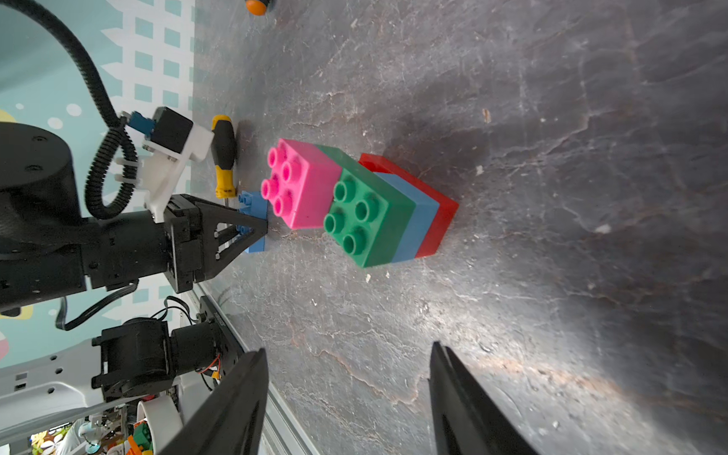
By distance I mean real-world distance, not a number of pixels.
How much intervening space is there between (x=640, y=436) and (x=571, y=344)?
0.100 feet

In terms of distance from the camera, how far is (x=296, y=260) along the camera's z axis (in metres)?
0.275

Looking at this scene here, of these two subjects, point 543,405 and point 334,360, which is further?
point 334,360

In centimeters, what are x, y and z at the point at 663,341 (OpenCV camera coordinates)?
(10.0, 3.6, 10.5)

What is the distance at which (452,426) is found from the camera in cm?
8.6

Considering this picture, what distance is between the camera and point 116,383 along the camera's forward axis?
0.326 meters

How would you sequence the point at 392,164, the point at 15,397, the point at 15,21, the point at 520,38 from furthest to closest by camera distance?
1. the point at 15,21
2. the point at 15,397
3. the point at 392,164
4. the point at 520,38

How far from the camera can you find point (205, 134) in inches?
10.05

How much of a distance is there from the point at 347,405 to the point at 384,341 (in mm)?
70

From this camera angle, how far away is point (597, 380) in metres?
0.118

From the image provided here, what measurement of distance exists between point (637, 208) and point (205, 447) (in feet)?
0.485

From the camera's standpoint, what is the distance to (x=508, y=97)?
13.4cm

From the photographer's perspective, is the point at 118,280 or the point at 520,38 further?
the point at 118,280

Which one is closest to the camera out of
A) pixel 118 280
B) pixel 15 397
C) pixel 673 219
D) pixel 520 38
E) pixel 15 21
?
pixel 673 219

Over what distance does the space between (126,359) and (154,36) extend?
0.585 meters

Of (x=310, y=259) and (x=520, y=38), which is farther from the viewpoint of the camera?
(x=310, y=259)

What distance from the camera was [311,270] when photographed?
0.255 meters

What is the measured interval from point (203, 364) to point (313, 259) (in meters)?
0.302

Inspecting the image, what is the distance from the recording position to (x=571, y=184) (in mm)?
120

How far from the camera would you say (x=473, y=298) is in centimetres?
15.0

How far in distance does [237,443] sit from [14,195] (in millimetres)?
198

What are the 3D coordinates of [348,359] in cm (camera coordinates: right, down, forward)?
(-1.3, 9.5, 22.2)

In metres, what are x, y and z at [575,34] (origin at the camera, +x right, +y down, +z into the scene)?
(0.084, -0.072, 0.116)
